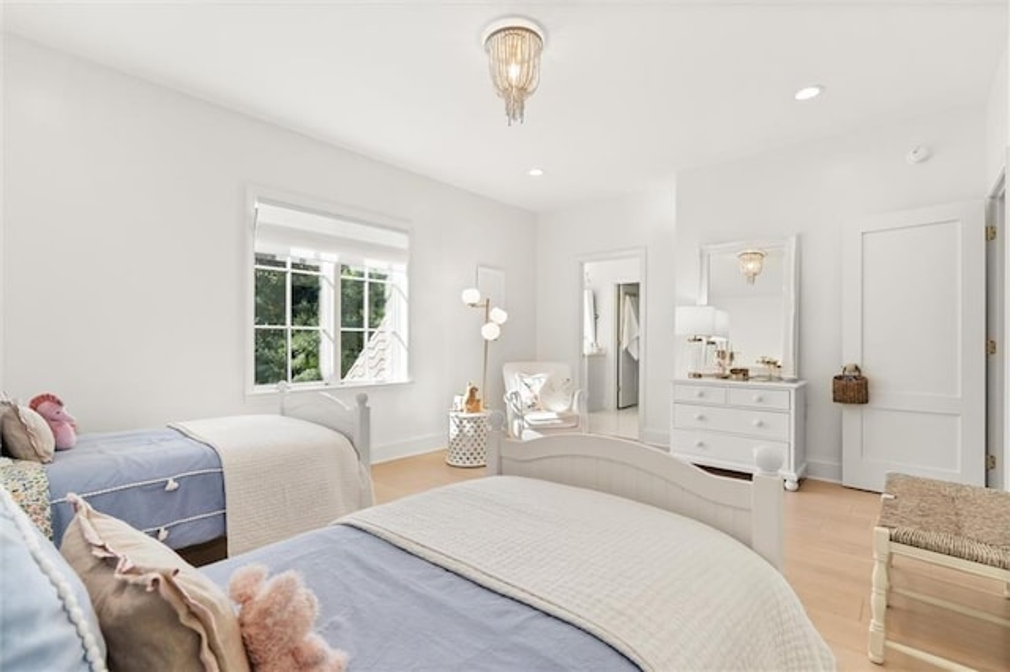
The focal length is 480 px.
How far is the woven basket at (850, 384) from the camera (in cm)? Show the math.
Endpoints: (850, 364), (850, 404)
Real size ~ 29.2 cm
Size in the image = 404 - 364 = 40 px
Distance from the camera = focal length * real size / size in the image = 480 * 29.2 / 40 = 350.4 cm
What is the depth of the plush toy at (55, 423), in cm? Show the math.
Endpoints: (39, 394), (73, 447)
Real size ~ 28.3 cm
Size in the image = sqrt((73 - 39)**2 + (447 - 394)**2) = 63 px
Distance from the camera = focal length * real size / size in the image = 480 * 28.3 / 63 = 215.6 cm
